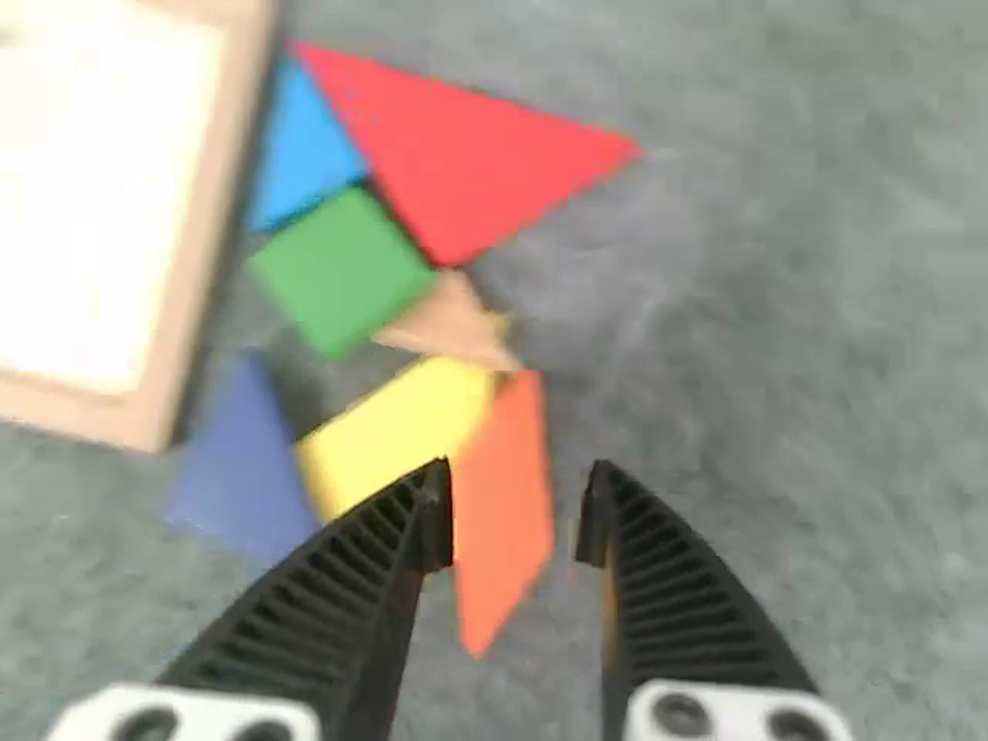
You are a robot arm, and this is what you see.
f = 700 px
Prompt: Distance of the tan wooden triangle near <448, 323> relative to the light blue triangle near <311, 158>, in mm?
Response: That's roughly 54 mm.

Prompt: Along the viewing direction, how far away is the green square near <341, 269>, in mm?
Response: The green square near <341, 269> sits about 180 mm away.

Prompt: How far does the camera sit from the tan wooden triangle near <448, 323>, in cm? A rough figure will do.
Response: About 18 cm.

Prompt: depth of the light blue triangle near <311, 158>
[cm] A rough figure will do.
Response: That's 18 cm.

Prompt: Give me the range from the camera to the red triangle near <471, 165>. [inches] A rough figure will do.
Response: I'd say 7 in.

